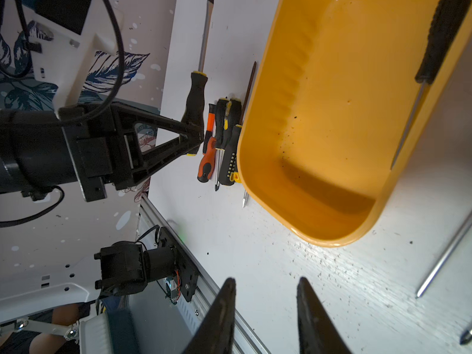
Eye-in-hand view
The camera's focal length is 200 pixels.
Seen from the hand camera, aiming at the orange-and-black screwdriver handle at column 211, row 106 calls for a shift up.
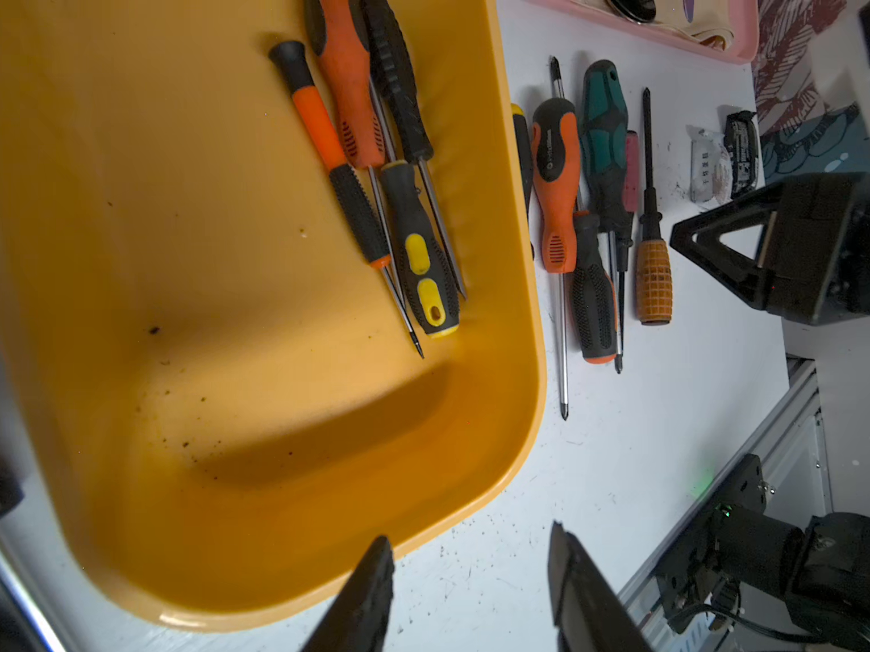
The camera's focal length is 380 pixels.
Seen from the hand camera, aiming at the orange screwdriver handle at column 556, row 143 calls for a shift up.
